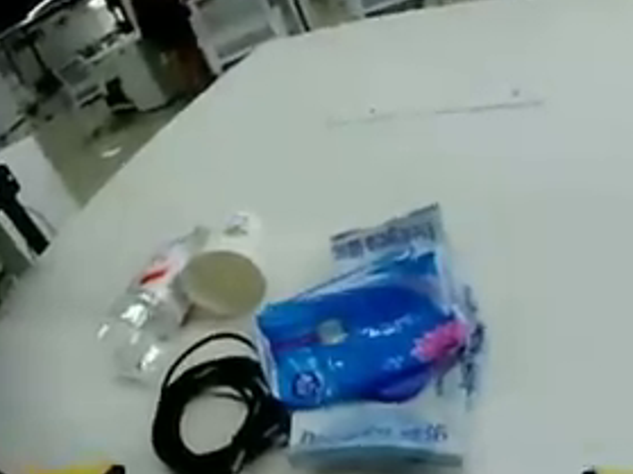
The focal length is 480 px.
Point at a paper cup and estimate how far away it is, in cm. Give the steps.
Pixel: (221, 280)
Edge pixels: (222, 227), (222, 316)
Span in the image = 316 - 227 = 89 px
Actual span ≈ 7.7 cm
Distance = focal length * actual span / span in the image = 480 * 7.7 / 89 = 41.5 cm
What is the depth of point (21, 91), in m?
4.27
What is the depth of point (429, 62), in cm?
72.7
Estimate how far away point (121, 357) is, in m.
0.38
